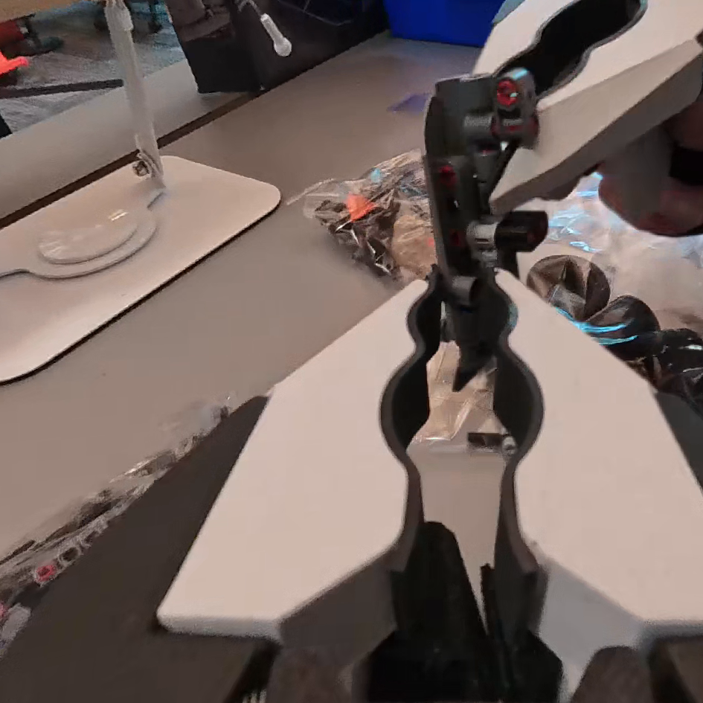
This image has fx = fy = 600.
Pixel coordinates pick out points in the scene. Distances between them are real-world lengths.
1. what is distance between the point at 553,289 and the point at 348,390
8.2 inches
2. Estimate the real-world distance between the point at 179,322 and the point at 613,631.
13.4 inches
3. If you measured from the camera, how much farther would the point at 348,390 be than the point at 569,528?
1.1 inches
4. Which has more distance from the camera: the point at 553,289 or the point at 402,431?
The point at 553,289
